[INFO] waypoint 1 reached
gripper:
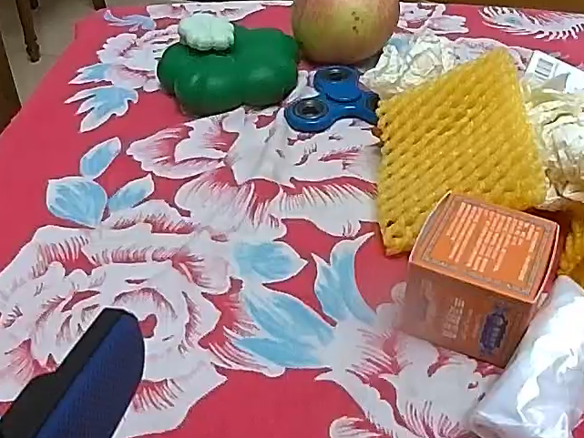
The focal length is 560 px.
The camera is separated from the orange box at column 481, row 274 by 19.1 centimeters.
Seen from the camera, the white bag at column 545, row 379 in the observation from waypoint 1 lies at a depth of 17.5 centimeters.
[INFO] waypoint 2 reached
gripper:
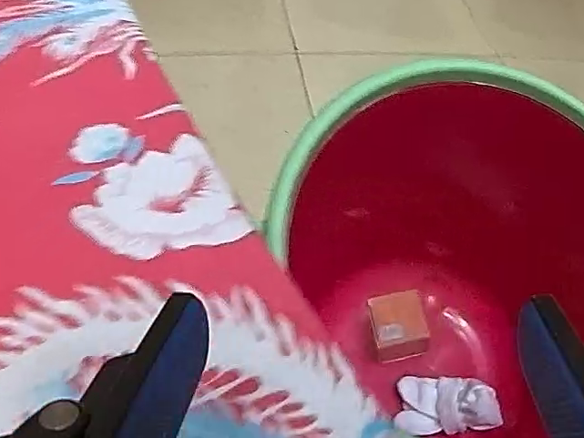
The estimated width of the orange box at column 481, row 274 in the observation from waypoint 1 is 5.0 centimeters.
